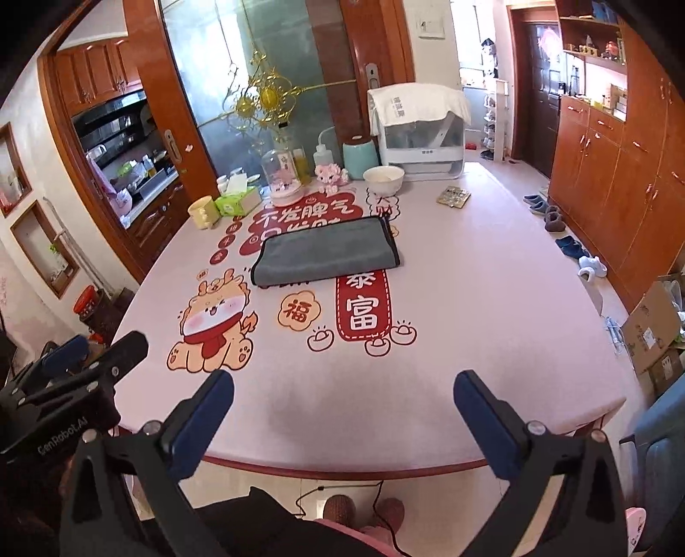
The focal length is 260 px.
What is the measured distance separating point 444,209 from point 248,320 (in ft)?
1.753

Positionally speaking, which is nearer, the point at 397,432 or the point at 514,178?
the point at 397,432

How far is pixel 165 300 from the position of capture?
571 mm

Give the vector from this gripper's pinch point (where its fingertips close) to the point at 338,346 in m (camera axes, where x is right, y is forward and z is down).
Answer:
(-0.008, 0.278, 0.045)

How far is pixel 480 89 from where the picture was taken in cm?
206.3

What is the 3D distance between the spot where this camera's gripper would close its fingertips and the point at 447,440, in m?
0.253

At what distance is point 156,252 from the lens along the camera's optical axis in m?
1.465

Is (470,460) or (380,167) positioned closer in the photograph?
(470,460)

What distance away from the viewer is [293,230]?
643mm

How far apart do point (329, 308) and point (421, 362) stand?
0.185 meters

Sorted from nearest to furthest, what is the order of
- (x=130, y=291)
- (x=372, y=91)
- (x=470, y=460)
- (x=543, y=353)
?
(x=470, y=460) → (x=543, y=353) → (x=372, y=91) → (x=130, y=291)

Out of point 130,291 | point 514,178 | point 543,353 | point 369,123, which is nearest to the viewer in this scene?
point 543,353

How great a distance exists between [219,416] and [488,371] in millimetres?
359

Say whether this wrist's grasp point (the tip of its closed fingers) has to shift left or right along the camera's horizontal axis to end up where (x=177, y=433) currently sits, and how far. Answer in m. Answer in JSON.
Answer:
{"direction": "left", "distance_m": 0.056}

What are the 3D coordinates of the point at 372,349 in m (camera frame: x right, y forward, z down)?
(0.044, 0.393, 0.084)

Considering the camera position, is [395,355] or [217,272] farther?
[217,272]

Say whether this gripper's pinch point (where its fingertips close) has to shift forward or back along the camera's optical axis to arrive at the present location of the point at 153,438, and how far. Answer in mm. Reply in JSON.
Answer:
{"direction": "back", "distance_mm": 70}

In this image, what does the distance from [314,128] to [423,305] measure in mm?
732

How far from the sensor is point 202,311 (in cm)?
51.8

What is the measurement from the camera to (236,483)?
861mm

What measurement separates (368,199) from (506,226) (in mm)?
379

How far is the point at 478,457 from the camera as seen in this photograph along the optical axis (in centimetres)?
25.5

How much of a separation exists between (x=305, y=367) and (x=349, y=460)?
160 millimetres

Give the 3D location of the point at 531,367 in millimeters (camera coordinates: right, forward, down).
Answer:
(286, 312, 110)

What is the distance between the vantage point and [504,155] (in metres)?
2.499

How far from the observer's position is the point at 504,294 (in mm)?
409

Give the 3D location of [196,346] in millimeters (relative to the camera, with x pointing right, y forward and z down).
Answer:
(-293, 456, 103)
